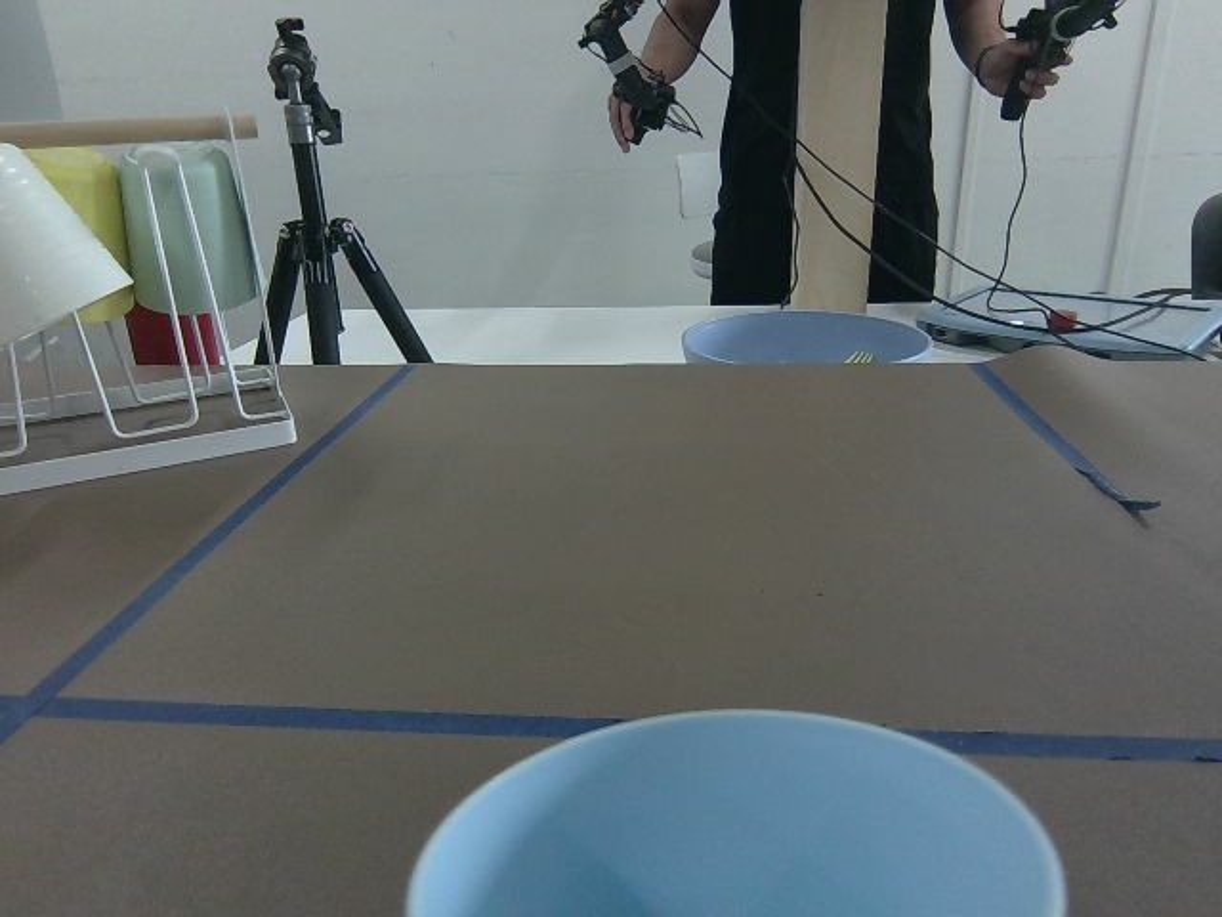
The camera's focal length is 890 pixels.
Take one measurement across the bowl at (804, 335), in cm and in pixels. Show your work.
True span ≈ 19.7 cm
Edges: (682, 337), (928, 337)
Apparent span = 928 - 682 = 246 px
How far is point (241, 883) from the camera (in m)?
0.216
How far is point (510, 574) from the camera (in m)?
0.354
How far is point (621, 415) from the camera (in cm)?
53.2
